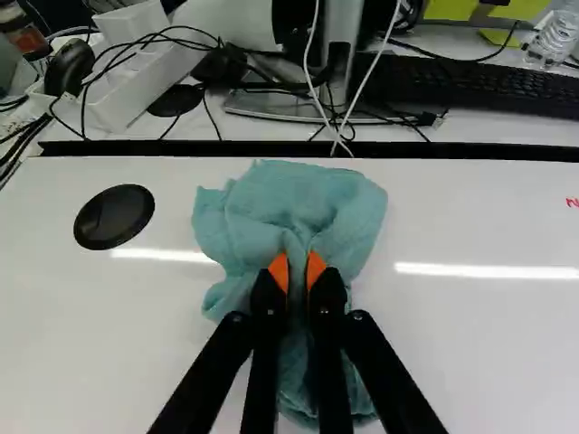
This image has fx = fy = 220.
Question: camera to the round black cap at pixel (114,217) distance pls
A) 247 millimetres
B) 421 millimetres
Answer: A

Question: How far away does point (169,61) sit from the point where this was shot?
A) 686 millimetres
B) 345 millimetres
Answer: B

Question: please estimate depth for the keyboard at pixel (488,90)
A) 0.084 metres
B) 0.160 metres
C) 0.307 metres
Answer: C

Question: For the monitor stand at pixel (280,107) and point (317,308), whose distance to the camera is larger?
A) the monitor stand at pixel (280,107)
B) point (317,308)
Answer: A

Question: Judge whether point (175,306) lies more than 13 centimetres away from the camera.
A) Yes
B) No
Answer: A

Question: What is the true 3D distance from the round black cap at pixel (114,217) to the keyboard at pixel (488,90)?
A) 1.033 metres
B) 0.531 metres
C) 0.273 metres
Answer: B

